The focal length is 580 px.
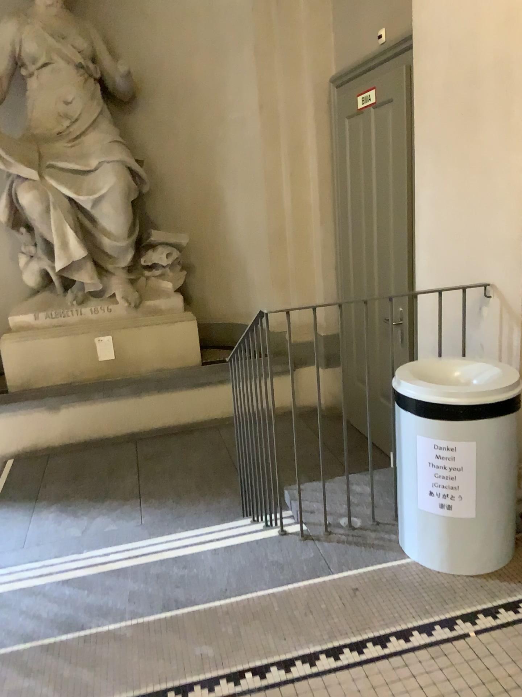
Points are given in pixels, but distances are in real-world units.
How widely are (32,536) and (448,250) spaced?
2.92m

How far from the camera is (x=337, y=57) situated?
4336mm

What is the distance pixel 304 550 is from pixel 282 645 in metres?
0.53

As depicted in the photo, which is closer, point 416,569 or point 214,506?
point 416,569

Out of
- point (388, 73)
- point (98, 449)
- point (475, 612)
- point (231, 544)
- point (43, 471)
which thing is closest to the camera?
point (475, 612)

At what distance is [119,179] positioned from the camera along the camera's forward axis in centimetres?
465

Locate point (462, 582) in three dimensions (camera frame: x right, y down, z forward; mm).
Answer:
(734, 865, 2127)

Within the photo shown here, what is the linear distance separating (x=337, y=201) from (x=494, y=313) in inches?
92.5

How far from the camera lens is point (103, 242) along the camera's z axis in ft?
15.5

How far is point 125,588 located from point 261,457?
2.46ft

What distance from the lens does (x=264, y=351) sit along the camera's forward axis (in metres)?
2.42

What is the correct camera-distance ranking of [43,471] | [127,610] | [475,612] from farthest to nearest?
1. [43,471]
2. [127,610]
3. [475,612]

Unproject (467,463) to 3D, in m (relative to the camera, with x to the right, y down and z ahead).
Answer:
(0.73, 0.41, 2.05)

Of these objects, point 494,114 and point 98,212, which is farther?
point 98,212

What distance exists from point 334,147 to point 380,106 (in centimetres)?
83

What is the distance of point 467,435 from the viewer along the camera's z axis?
2.03 m

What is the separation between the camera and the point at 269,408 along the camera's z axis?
242cm

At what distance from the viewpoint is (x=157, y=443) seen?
4.79 m

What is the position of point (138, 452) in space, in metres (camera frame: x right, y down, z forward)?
(-0.99, 0.85, 4.66)

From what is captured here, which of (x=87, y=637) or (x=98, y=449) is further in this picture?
(x=98, y=449)

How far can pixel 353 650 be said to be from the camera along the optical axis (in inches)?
72.6

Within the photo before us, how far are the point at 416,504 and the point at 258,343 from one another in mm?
910

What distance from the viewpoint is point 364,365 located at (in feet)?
14.4
